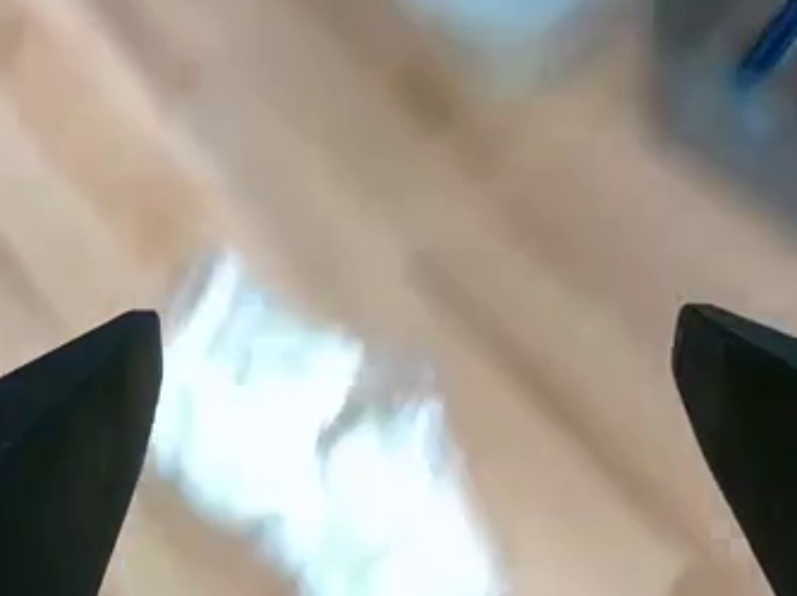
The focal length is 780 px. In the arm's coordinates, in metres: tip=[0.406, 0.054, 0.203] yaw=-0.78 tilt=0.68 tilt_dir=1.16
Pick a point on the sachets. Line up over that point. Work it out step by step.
Sachets: pixel (321, 451)
Going straight down, the gripper lands at: (539, 407)
Error right in the image ≈ -0.079 m
Error up in the image ≈ -0.017 m
Image right, in the arm's axes = (cos(yaw), sin(yaw)) = (cos(-0.78), sin(-0.78)) = (0.711, -0.703)
Image up, in the arm's axes = (-sin(yaw), cos(yaw)) = (0.703, 0.711)
Move = error right * image right + error up * image up = -0.079 * (0.711, -0.703) + (-0.017) * (0.703, 0.711) = (-0.068, 0.043) m
Goal = tip + move = (0.406, 0.054) + (-0.068, 0.043) = (0.338, 0.097) m
Distance to move = sqrt((-0.068)^2 + 0.043^2) = 0.080 m
Lined up before the move (within 0.02 m)? 0.080 >= 0.02, so no
